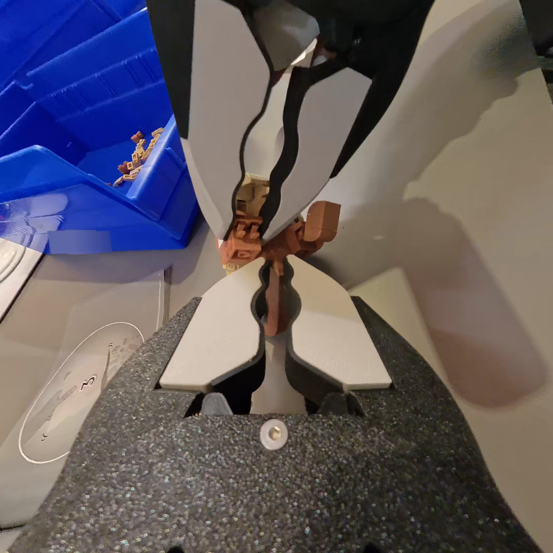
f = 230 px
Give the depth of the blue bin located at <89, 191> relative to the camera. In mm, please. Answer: The blue bin located at <89, 191> sits about 165 millimetres away.
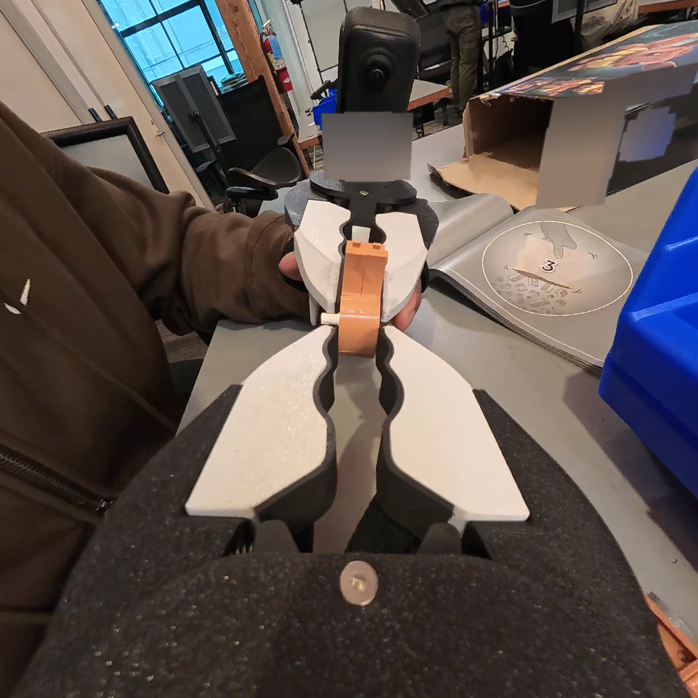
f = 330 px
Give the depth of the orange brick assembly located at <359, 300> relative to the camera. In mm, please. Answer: The orange brick assembly located at <359, 300> sits about 133 millimetres away.
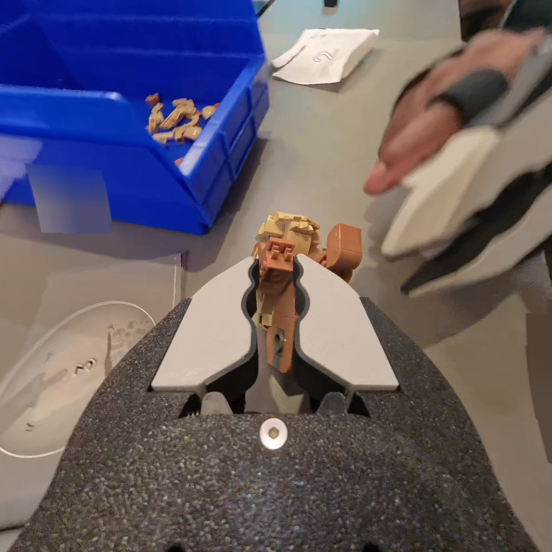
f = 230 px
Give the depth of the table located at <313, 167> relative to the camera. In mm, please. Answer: The table located at <313, 167> sits about 277 millimetres away.
